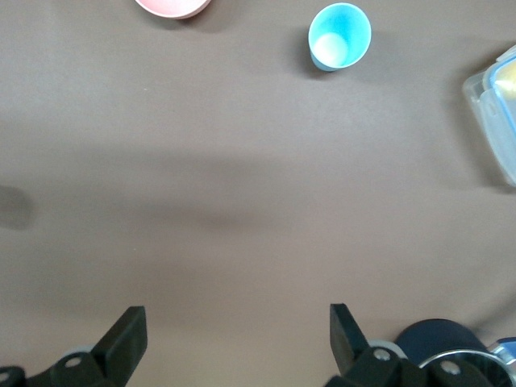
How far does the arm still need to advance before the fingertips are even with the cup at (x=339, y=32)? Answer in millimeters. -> about 312 millimeters
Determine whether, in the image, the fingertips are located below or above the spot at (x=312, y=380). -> above
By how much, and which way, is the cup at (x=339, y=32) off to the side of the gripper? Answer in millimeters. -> right by 128 millimeters
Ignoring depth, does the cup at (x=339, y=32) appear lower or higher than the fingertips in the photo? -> higher
